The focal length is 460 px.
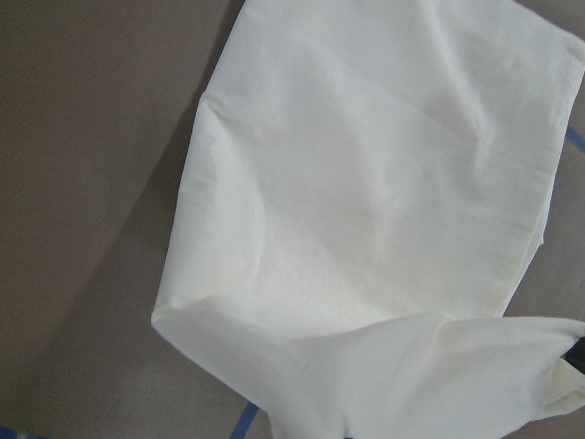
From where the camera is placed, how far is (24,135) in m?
0.272

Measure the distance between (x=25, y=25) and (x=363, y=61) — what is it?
0.723 feet

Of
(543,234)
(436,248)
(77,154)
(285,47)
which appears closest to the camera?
(77,154)

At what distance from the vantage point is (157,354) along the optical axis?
315mm

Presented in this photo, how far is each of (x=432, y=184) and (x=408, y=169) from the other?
0.085 feet

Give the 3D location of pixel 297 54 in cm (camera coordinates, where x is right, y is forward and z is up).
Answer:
(0.4, 32.1, 11.5)

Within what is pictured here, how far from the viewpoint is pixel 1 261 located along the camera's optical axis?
10.87 inches

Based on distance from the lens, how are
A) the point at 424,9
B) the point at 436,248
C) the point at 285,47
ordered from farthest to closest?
the point at 436,248 → the point at 424,9 → the point at 285,47

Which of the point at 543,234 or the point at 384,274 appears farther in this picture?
the point at 543,234

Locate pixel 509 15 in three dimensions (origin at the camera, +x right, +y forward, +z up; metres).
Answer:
(0.181, 0.383, 0.170)

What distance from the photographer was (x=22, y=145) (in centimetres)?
27.3

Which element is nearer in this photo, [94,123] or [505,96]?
[94,123]

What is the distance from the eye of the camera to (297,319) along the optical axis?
333 millimetres

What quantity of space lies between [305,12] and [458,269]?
0.239 meters

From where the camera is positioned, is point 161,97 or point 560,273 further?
point 560,273

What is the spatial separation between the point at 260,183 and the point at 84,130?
4.58 inches

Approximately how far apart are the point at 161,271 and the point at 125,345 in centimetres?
5.4

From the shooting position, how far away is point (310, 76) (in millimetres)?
326

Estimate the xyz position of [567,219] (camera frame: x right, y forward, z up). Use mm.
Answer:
(260, 436, 0)

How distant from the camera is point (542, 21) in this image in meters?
0.396

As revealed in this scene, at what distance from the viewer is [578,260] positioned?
449 millimetres

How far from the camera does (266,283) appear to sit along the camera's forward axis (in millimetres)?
328

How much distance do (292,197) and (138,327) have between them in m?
0.137
